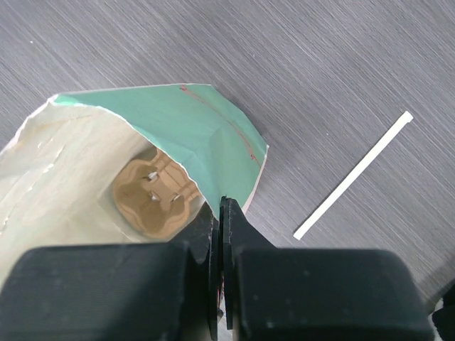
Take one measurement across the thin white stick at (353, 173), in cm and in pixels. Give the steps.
Physical size ≈ 24.1 cm
Endpoints: (295, 236), (410, 113)
Size in the image = sqrt((410 - 295)^2 + (236 - 113)^2) = 168 px
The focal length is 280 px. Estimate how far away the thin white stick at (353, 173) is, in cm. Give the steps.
Depth = focal length * physical size / size in the image = 280 * 24.1 / 168 = 40.2 cm
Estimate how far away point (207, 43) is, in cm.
39.7
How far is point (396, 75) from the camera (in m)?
0.387
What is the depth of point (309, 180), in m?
0.408
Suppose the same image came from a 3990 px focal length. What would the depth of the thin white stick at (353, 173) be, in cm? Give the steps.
Depth = focal length * physical size / size in the image = 3990 * 24.1 / 168 = 572.4 cm
